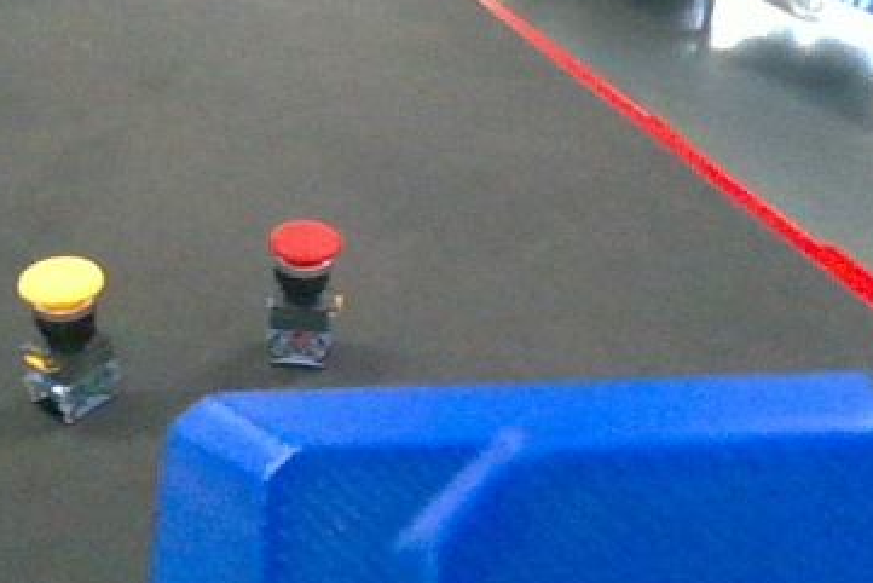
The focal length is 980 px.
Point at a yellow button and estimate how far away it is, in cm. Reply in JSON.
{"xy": [56, 284], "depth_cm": 47.2}
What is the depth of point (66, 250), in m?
0.65
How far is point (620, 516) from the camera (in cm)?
6.1
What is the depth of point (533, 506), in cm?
5.8
